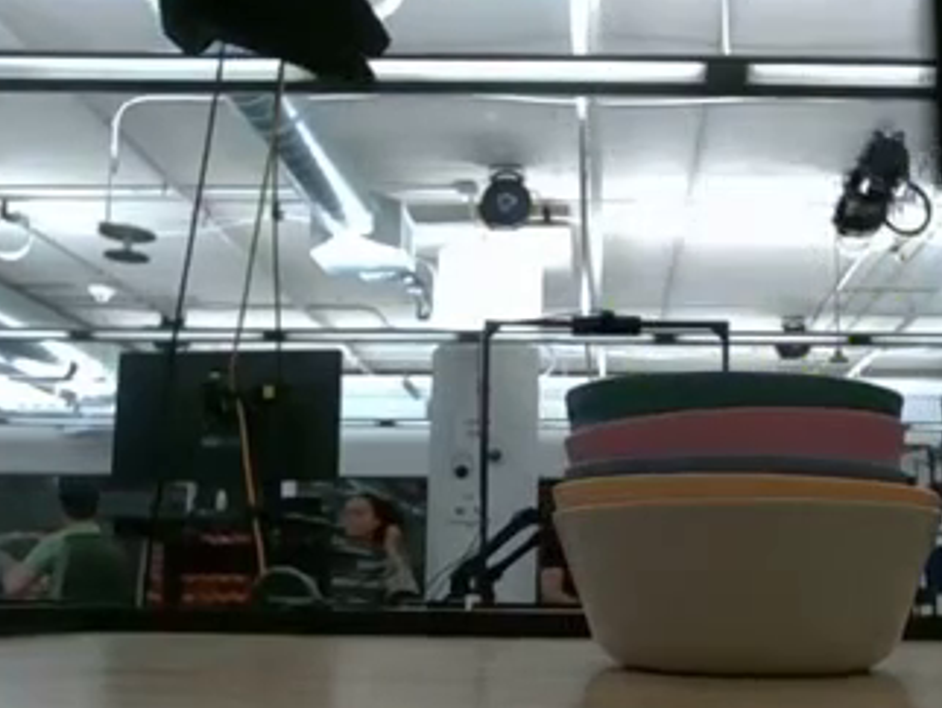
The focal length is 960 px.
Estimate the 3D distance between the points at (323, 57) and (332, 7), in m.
0.053
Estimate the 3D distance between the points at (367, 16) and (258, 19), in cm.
6.9
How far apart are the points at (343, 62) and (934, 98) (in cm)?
28.8
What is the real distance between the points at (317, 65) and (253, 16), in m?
0.035
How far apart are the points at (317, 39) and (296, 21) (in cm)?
1.2
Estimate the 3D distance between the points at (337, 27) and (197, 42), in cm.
11.0
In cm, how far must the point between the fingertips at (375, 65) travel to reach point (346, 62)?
2.4
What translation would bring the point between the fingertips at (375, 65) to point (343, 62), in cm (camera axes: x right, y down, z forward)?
-1.9, -0.7, 1.4
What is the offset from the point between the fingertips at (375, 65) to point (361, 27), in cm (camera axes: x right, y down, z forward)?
0.1, -0.3, -3.0
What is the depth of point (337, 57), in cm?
45.3
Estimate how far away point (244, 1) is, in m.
0.441
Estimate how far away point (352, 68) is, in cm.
45.6
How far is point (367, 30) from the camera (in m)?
0.412
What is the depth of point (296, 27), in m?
0.448
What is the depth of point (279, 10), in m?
0.446
